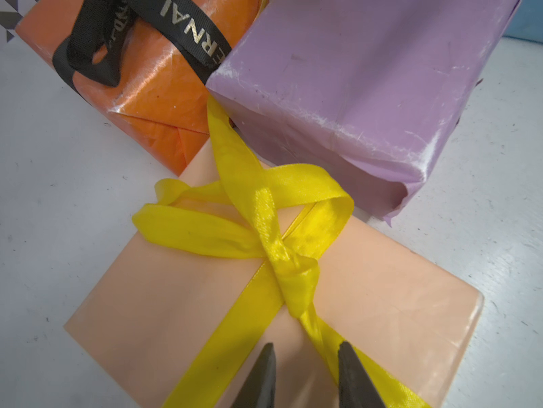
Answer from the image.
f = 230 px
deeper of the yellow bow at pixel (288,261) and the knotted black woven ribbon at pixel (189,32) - the knotted black woven ribbon
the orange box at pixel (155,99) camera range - 6 in
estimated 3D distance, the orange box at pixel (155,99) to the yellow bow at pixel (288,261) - 5 in
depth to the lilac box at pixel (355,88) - 5 in
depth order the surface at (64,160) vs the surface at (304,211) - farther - the surface at (64,160)
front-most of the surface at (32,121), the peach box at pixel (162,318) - the peach box at pixel (162,318)
